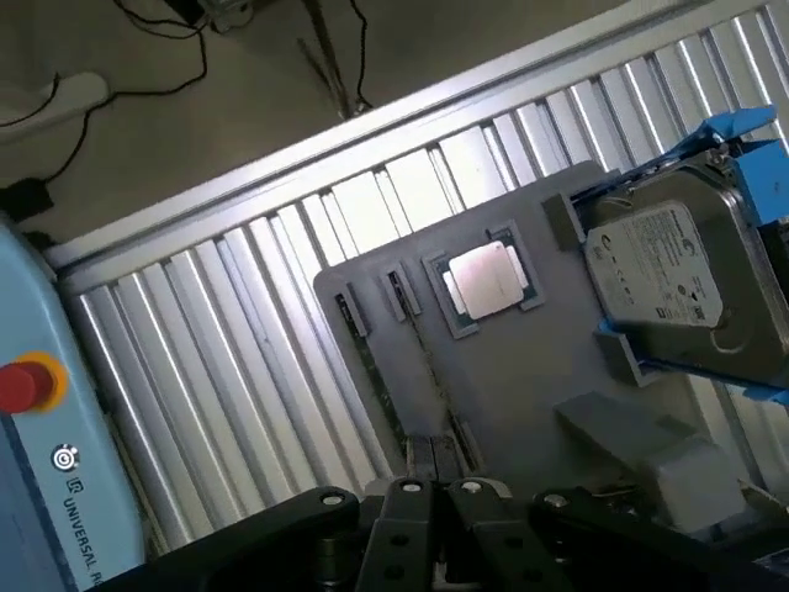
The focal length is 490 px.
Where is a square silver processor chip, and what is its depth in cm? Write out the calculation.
Pixel: (486, 280)
Opposite edges: (450, 295), (522, 265)
Size in pixels = sqrt((522 - 450)^2 + (295 - 265)^2) = 78 px
Real size ≈ 5.0 cm
Depth = focal length * real size / size in pixels = 490 * 5.0 / 78 = 31.4 cm
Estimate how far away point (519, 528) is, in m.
0.089
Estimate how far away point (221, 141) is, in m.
1.199
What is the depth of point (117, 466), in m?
0.297
